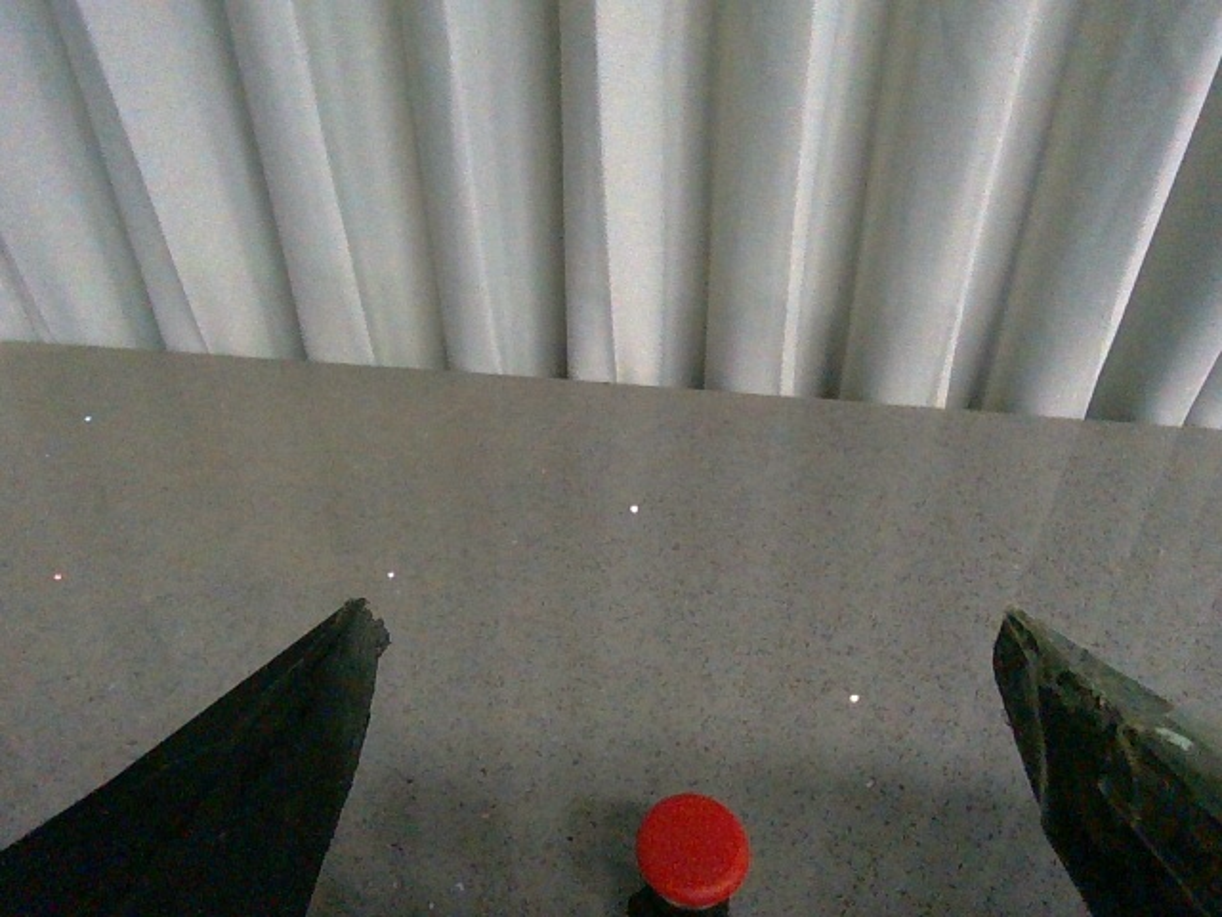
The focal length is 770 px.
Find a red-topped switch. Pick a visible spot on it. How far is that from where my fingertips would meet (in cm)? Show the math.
Where the fingertips would meet: pixel (677, 630), depth ≈ 10.2 cm
Red-topped switch: pixel (692, 845), depth ≈ 23.0 cm
Ahead = object depth - fingertip depth = 23.0 - 10.2 = 12.8 cm
Right of the fingertips ≈ 1.6 cm
Down from the fingertips ≈ 9.2 cm
Distance = sqrt(ahead^2 + right^2 + down^2) = sqrt(12.8^2 + 1.6^2 + 9.2^2) = 15.8 cm
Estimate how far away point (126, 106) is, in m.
0.643
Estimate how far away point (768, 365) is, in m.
0.695
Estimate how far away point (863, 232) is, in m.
0.641
